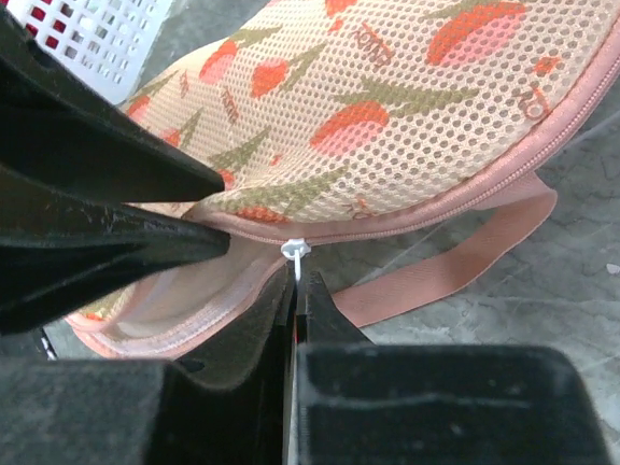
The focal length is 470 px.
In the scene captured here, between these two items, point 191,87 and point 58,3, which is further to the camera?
point 58,3

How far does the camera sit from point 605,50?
0.11 meters

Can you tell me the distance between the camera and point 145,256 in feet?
0.50

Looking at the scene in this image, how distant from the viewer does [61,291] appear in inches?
5.85

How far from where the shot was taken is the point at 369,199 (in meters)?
0.14

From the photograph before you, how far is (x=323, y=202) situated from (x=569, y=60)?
76 millimetres

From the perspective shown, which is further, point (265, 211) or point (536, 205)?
point (536, 205)

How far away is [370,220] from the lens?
14.2 cm

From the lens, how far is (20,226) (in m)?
0.10

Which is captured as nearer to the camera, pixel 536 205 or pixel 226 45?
pixel 536 205

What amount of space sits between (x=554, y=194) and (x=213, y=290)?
13.7 centimetres

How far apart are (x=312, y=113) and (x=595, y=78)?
0.09 metres

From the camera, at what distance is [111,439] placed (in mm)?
30

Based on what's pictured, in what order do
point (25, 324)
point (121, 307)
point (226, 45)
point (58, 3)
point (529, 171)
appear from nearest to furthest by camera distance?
point (529, 171), point (25, 324), point (121, 307), point (226, 45), point (58, 3)

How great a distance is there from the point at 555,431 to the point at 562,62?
11.3 centimetres

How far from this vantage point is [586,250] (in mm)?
174

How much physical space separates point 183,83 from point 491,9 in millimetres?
149

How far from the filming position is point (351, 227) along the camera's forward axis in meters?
0.14

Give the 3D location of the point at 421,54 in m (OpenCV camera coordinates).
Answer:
(0.035, -0.055, 0.143)

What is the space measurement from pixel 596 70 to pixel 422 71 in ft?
0.15

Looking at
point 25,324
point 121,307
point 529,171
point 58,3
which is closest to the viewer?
point 529,171

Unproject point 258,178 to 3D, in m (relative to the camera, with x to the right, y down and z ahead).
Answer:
(-0.018, -0.020, 0.169)

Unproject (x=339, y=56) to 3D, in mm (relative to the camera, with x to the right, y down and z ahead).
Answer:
(11, -63, 165)
